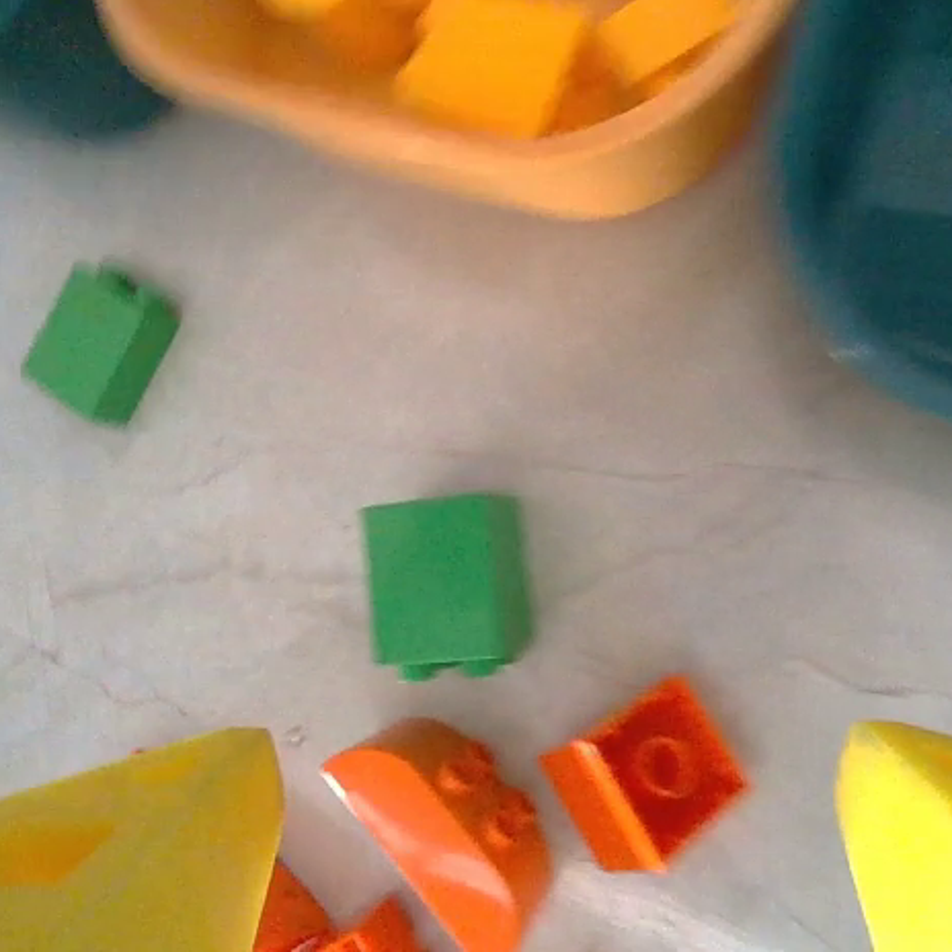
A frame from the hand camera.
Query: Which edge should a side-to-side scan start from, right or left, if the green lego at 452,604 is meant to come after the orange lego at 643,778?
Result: right
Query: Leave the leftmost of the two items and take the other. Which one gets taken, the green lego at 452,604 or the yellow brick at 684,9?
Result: the yellow brick
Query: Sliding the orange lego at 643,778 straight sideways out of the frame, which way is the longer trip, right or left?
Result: left
